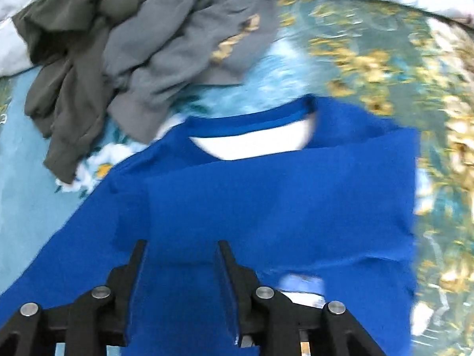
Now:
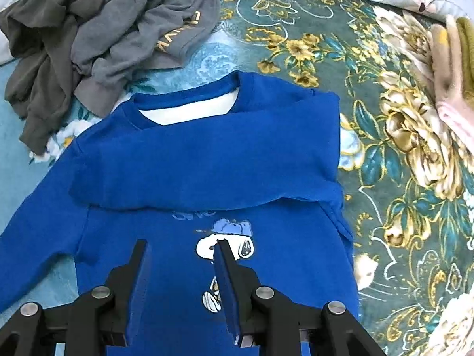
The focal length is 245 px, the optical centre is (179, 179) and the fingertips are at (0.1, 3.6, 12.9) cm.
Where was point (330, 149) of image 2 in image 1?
[408, 196]
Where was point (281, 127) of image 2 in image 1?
[360, 168]
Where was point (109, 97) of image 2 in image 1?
[152, 118]
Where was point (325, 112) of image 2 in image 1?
[405, 152]
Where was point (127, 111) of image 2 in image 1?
[179, 139]
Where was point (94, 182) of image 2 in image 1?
[139, 227]
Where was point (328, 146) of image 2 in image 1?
[407, 193]
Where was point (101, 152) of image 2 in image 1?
[149, 190]
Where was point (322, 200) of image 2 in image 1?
[399, 258]
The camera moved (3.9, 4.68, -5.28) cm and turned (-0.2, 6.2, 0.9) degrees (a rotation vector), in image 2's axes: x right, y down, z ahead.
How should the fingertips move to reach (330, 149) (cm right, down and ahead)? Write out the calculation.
In image 1: (408, 196)
Lens distortion: too large to triangulate
Estimated depth ≈ 23.9 cm
Right of the camera ≈ 17.2 cm
Down from the camera ≈ -3.4 cm
From the fingertips = (right, down, depth) - fingertips = (17.2, -3.4, 23.9) - (0.1, 3.6, 12.9) = (17.1, -7.0, 11.0) cm
Between the fingers? no
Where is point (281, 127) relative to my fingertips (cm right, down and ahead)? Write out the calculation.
In image 1: (360, 168)
Lens distortion: too large to triangulate
Estimated depth ≈ 26.3 cm
Right of the camera ≈ 11.8 cm
Down from the camera ≈ -6.0 cm
From the fingertips = (right, down, depth) - fingertips = (11.8, -6.0, 26.3) - (0.1, 3.6, 12.9) = (11.7, -9.6, 13.4) cm
Between the fingers? no
